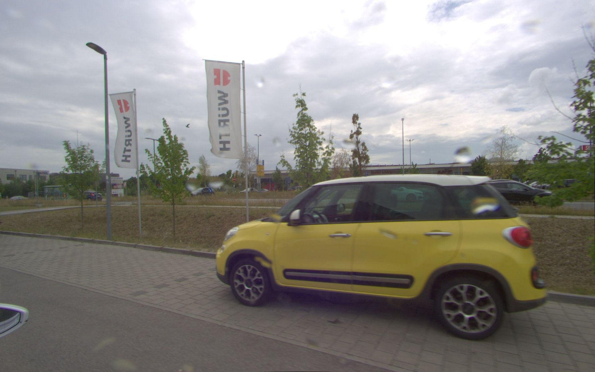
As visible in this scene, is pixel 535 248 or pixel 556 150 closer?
pixel 535 248

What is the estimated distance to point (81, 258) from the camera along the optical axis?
23.7 ft

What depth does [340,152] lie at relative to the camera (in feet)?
134

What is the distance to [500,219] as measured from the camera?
307 cm

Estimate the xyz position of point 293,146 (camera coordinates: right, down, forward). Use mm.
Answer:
(-143, -1536, 10730)

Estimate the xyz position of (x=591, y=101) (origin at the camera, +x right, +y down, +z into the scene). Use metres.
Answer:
(6.81, -2.02, 7.06)

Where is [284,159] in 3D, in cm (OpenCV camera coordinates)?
(-50, -117, 1141)

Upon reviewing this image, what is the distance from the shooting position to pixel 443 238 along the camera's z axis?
124 inches

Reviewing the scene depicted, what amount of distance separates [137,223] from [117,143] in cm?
465

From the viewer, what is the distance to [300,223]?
12.1 ft

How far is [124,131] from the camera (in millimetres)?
16752

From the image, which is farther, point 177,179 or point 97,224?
point 97,224

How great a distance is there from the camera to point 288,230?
12.7 ft

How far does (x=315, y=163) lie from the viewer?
1061 centimetres

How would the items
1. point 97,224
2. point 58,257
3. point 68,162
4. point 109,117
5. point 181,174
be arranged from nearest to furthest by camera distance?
point 58,257 → point 109,117 → point 181,174 → point 68,162 → point 97,224

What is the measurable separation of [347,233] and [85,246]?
28.4 feet

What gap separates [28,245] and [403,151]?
138ft

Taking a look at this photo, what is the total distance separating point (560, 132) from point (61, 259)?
12393mm

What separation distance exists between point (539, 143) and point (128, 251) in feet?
36.8

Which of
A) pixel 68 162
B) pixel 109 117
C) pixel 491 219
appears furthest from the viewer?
pixel 68 162

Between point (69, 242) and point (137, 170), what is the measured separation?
23.7ft

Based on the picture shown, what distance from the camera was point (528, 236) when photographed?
3.01 m
